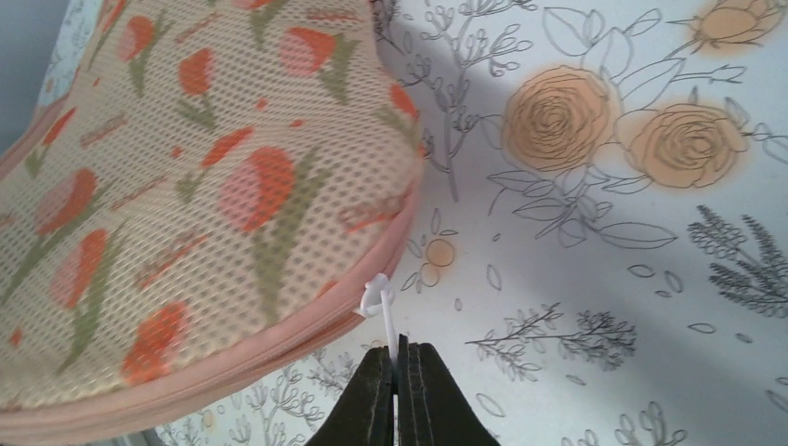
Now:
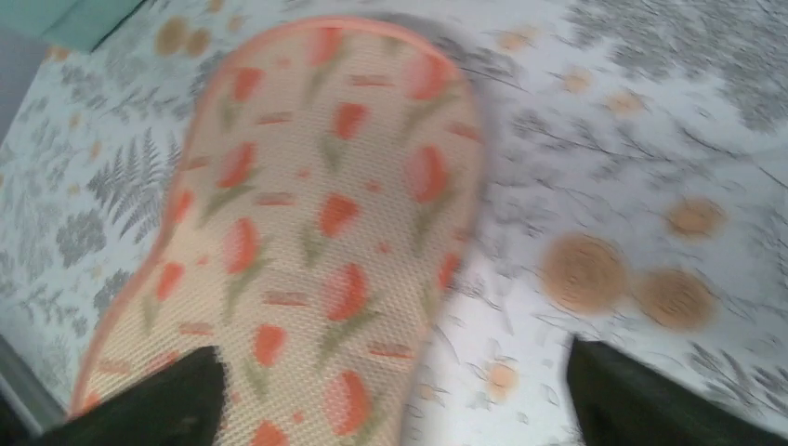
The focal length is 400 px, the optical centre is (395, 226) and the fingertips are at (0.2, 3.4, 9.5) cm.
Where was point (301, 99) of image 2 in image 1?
out of view
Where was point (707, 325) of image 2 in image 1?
[728, 181]
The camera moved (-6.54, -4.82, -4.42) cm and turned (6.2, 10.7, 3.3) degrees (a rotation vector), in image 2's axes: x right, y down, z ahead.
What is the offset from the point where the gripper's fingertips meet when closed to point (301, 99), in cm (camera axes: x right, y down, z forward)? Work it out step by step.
Same point in image 1: out of view, so can't triangulate
Depth by eye: about 22.4 cm
Right of the camera = (x - centre x) * depth / focal length = (301 - 395) * 22.4 / 400 = -5.3 cm
Down from the camera = (y - centre y) * depth / focal length = (99 - 226) * 22.4 / 400 = -7.1 cm
From the fingertips = (right, down, depth) - fingertips = (-5.3, -7.1, 22.4) - (0.2, 3.4, 9.5) = (-5.5, -10.5, 12.9) cm
Between the fingers? no
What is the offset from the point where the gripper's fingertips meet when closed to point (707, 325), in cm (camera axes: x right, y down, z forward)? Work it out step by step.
Same point in image 1: (728, 181)
Lens distortion: small
Corrected for the turn = (728, 181) rotated by (-6.2, -10.7, -3.3) degrees = (614, 213)
Parallax in y = 213 - 325 = -112 px
Pixels from centre = 213 - 226 = -13 px
Depth = (focal length * move down - pixels from centre * move ahead) / parallax = (400 * (-4.82) - (-13) * (-4.42)) / (-112) = (-1928 - 57.46) / (-112) = -1985.46 / (-112) = 17.7 cm
Right of the camera: about 14.0 cm
Down from the camera: about 4.5 cm
From the fingertips = (right, down, depth) - fingertips = (14.0, 4.5, 17.7) - (0.2, 3.4, 9.5) = (13.8, 1.1, 8.2) cm
Between the fingers? no
